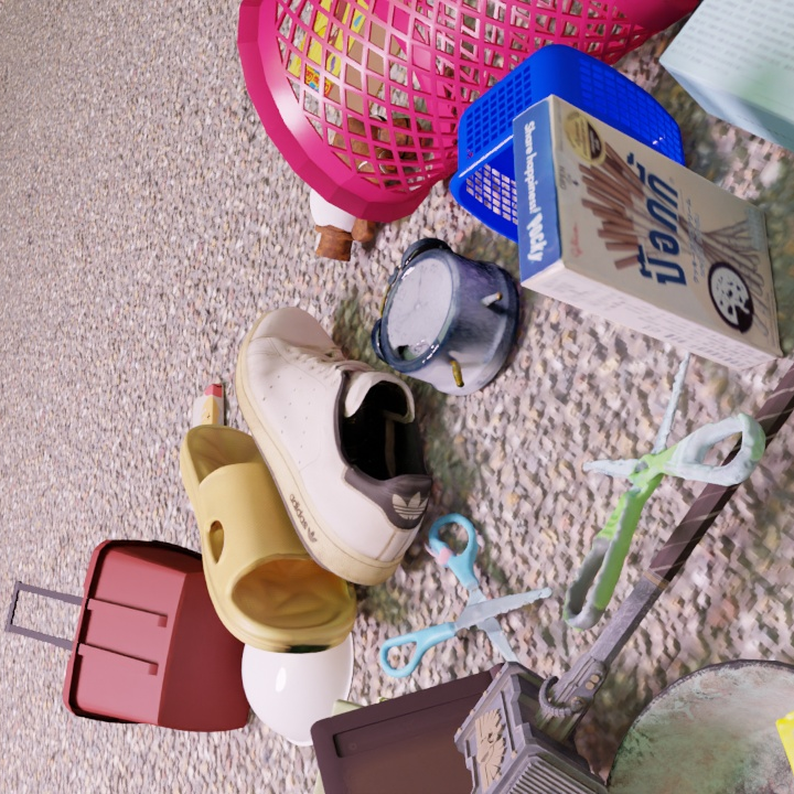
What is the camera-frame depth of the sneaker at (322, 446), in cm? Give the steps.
Edge pixels: (270, 311), (392, 575)
Physical size across the line of sight ≈ 19.7 cm
Size in the image = sqrt((392 - 270)^2 + (575 - 311)^2) = 291 px
Focal length ≈ 1010 px
Distance = focal length * physical size / size in the image = 1010 * 19.7 / 291 = 68.4 cm
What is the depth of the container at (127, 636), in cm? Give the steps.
Edge pixels: (5, 630), (226, 630)
Physical size across the line of sight ≈ 17.9 cm
Size in the image = 226 - 5 = 221 px
Distance = focal length * physical size / size in the image = 1010 * 17.9 / 221 = 81.8 cm
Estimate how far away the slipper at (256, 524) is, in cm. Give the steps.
Edge pixels: (191, 427), (336, 646)
Physical size across the line of sight ≈ 18.7 cm
Size in the image = sqrt((336 - 191)^2 + (646 - 427)^2) = 263 px
Distance = focal length * physical size / size in the image = 1010 * 18.7 / 263 = 71.8 cm
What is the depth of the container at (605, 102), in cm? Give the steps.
Edge pixels: (450, 191), (653, 97)
Physical size across the line of sight ≈ 11.9 cm
Size in the image = sqrt((653 - 450)^2 + (191 - 97)^2) = 224 px
Distance = focal length * physical size / size in the image = 1010 * 11.9 / 224 = 53.7 cm
